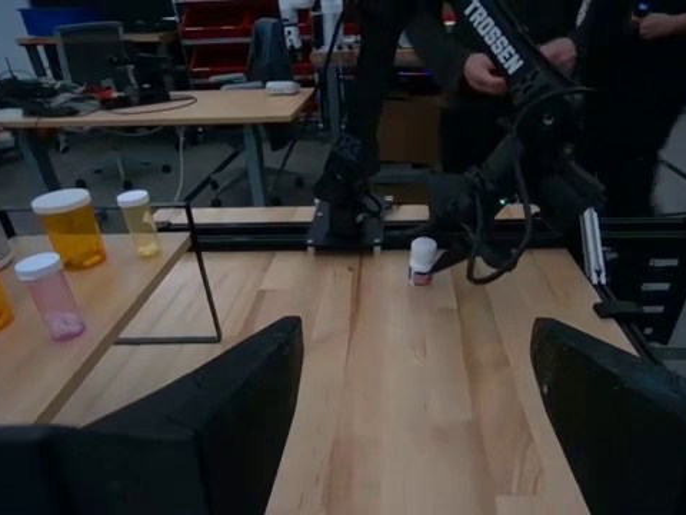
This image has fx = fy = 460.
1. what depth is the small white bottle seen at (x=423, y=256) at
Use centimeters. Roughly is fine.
About 65 centimeters from the camera.
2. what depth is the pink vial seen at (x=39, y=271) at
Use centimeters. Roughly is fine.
About 31 centimeters from the camera.
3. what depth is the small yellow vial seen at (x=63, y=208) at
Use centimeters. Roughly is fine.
About 41 centimeters from the camera.
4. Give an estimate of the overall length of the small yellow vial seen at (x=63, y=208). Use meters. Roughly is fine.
Somewhere around 0.07 meters.
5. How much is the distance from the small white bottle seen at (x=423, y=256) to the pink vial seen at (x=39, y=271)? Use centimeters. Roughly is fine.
Around 45 centimeters, point to point.
